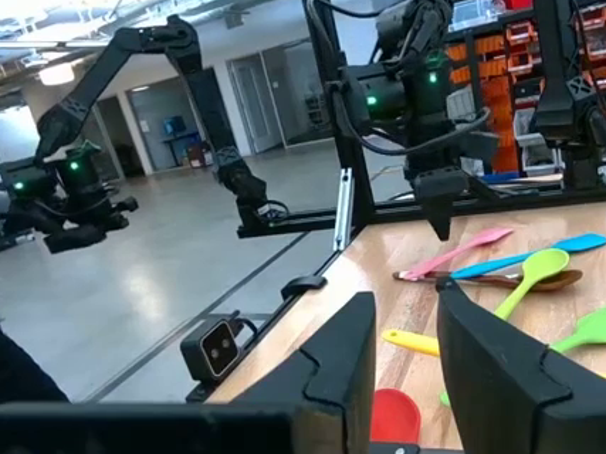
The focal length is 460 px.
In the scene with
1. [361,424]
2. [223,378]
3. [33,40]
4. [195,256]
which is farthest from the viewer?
[33,40]

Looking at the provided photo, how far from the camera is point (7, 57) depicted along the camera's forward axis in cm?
531.6

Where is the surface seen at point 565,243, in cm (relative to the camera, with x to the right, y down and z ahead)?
(32.5, 2.0, 53.0)

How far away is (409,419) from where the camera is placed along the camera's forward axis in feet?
1.05

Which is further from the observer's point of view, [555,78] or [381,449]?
[555,78]

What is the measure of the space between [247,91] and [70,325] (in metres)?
3.17

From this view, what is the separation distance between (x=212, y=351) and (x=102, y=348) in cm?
251.7

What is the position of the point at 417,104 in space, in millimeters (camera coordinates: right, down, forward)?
(129, -137, 501)

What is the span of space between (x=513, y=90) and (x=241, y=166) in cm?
186.3

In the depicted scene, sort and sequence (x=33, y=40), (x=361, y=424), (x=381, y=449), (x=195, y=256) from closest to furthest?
(x=361, y=424) < (x=381, y=449) < (x=195, y=256) < (x=33, y=40)

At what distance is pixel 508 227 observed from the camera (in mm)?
629

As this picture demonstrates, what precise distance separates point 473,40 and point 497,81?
257 millimetres

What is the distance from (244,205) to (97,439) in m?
0.90

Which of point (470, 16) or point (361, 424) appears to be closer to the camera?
point (361, 424)

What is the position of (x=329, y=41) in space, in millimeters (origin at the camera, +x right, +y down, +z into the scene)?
(43, -283, 701)

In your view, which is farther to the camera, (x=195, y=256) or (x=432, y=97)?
(x=195, y=256)

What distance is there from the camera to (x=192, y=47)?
33.25 inches

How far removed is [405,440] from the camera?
30.4 cm

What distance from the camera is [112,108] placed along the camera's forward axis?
206.03 inches

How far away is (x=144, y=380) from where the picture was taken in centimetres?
222.9

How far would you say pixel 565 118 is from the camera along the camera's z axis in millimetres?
594

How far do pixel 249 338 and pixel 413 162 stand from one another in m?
0.27

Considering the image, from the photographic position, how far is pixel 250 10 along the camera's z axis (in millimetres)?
5166
